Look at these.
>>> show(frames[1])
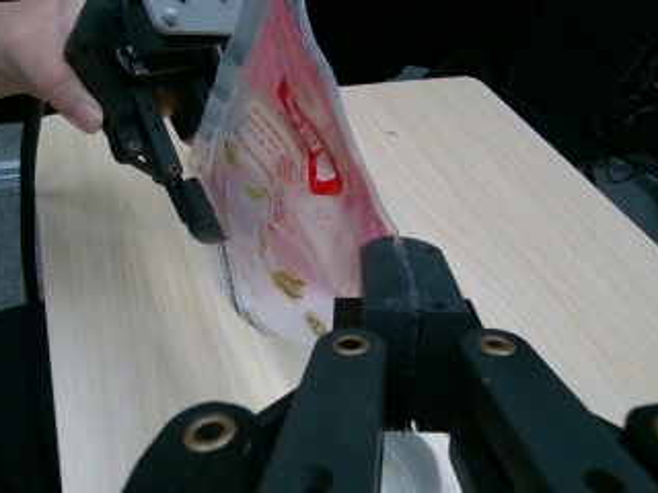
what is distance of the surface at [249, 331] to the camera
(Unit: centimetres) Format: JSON {"estimate_cm": 35.2}
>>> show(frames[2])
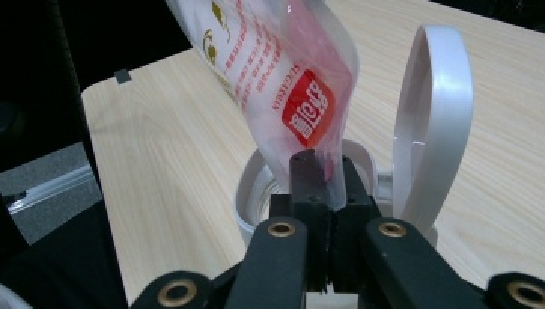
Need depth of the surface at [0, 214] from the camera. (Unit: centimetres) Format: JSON {"estimate_cm": 43.6}
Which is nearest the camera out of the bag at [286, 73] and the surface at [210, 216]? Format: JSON {"estimate": "bag at [286, 73]"}
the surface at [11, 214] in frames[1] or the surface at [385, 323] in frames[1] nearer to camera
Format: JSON {"estimate": "surface at [385, 323] in frames[1]"}
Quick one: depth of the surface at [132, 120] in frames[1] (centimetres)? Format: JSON {"estimate_cm": 23.8}
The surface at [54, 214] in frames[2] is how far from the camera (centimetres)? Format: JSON {"estimate_cm": 117.1}
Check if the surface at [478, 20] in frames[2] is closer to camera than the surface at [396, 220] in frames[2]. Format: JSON {"estimate": false}
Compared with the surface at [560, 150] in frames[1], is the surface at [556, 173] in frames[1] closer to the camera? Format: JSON {"estimate": true}
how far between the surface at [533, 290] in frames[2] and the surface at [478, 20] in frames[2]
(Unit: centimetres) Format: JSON {"estimate_cm": 57.0}
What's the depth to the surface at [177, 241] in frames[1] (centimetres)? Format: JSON {"estimate_cm": 39.9}
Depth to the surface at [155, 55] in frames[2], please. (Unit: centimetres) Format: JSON {"estimate_cm": 113.4}
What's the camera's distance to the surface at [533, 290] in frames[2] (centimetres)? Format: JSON {"estimate_cm": 5.4}
